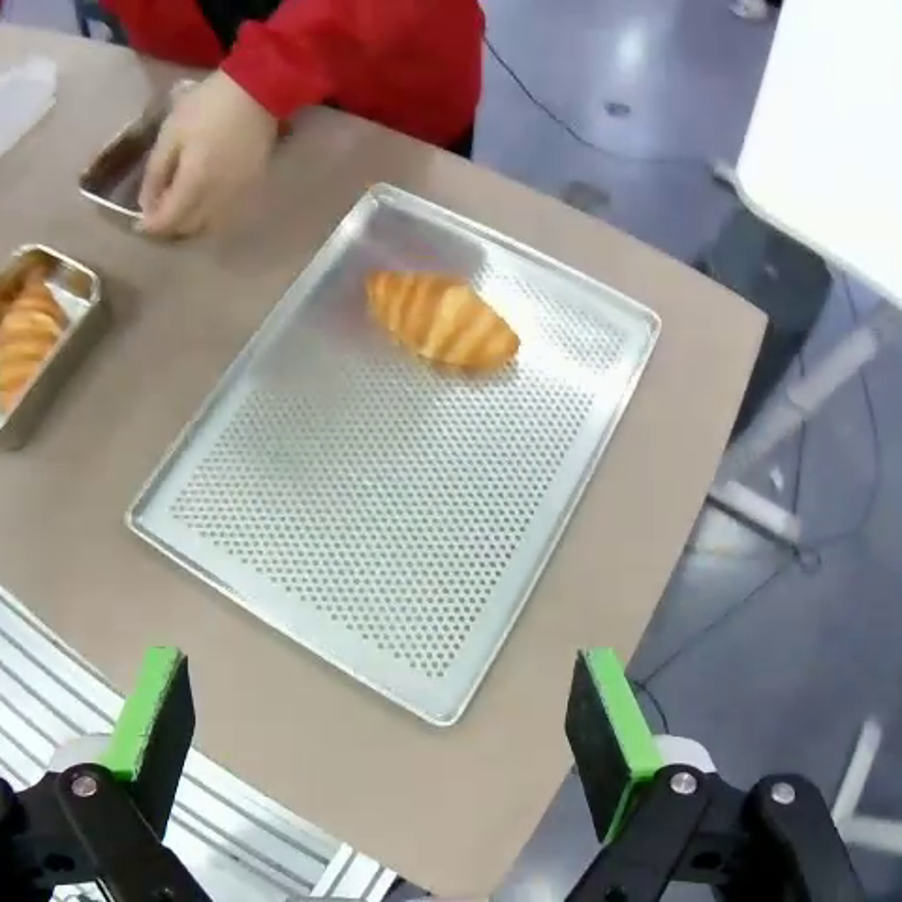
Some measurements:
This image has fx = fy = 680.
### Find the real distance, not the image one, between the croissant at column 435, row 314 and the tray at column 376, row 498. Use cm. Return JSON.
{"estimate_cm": 15.6}

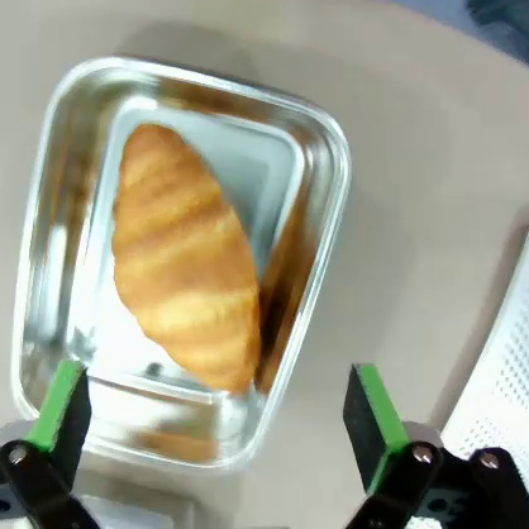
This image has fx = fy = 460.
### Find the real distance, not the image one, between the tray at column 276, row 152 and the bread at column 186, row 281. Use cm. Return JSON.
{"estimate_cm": 8.0}

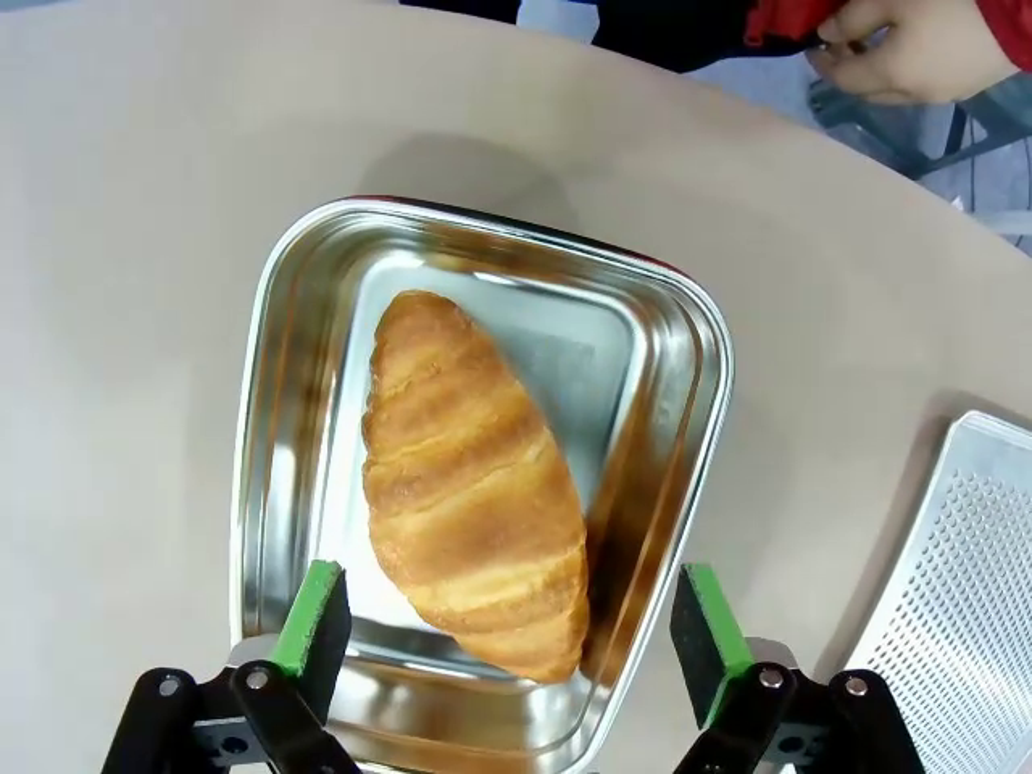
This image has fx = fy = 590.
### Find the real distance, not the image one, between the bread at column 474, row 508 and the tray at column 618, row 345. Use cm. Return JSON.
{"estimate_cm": 7.5}

